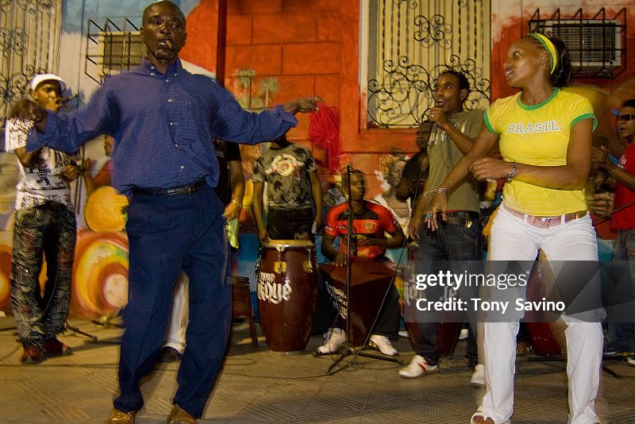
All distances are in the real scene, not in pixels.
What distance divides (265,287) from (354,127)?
9.08ft

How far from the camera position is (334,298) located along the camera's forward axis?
5567mm

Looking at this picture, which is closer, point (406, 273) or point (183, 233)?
point (183, 233)

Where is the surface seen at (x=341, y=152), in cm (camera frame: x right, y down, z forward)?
(29, -71, 749)

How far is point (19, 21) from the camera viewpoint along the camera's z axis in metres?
8.57

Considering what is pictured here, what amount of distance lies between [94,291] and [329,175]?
3074 mm

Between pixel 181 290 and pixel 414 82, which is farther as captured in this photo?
pixel 414 82

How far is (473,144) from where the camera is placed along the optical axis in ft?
11.4

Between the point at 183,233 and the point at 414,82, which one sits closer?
the point at 183,233

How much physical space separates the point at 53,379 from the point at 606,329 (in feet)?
14.9

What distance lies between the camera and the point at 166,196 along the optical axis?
122 inches

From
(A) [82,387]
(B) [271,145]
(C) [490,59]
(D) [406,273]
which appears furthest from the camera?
(C) [490,59]

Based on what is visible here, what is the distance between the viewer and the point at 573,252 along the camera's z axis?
2.97 meters

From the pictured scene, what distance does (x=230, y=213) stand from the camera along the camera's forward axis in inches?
167

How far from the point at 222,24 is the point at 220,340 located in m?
5.61

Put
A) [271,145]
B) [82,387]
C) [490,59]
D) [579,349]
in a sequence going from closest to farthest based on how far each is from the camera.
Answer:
[579,349], [82,387], [271,145], [490,59]

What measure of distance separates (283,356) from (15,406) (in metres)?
2.29

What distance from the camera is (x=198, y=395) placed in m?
3.19

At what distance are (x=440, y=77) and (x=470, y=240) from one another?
48.0 inches

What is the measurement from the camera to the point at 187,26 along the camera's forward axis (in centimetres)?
775

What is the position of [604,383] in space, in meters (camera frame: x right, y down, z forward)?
(2.00, 1.19, 4.40)

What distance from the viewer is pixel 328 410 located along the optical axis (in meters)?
3.58

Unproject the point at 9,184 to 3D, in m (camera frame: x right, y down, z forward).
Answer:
(-3.91, -0.35, 8.07)
